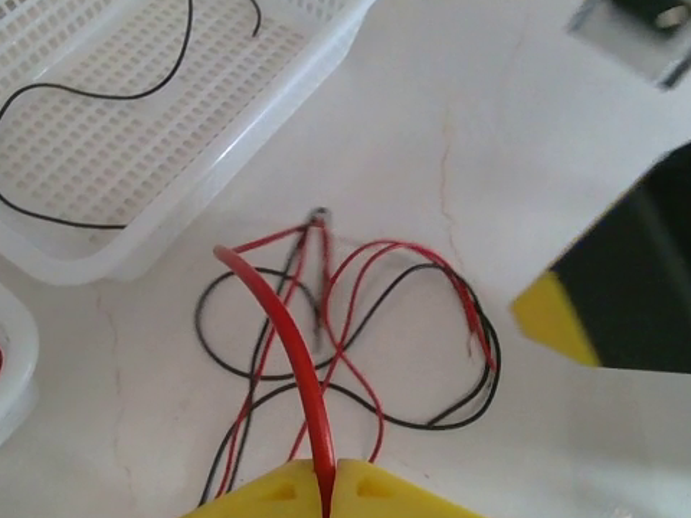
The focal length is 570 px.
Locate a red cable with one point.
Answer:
[287, 340]

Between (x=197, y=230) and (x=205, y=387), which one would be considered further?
(x=197, y=230)

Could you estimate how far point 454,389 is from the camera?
0.379 metres

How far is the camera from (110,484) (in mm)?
342

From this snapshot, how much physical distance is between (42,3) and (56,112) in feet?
0.283

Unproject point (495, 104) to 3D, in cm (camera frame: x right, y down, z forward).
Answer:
(12.5, -12.9, 48.3)

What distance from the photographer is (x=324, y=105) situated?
474 mm

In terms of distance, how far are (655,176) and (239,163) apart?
305mm

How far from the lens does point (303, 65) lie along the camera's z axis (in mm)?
356

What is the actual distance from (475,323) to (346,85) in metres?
0.228

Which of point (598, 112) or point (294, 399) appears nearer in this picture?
point (294, 399)

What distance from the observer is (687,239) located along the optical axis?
16.6 centimetres

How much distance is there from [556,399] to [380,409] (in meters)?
0.118

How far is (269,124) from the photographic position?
415mm

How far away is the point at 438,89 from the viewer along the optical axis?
48.7 centimetres

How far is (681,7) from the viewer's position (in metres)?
0.178

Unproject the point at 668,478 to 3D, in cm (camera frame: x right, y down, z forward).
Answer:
(20.6, 14.0, 36.1)

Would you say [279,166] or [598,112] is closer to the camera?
[279,166]
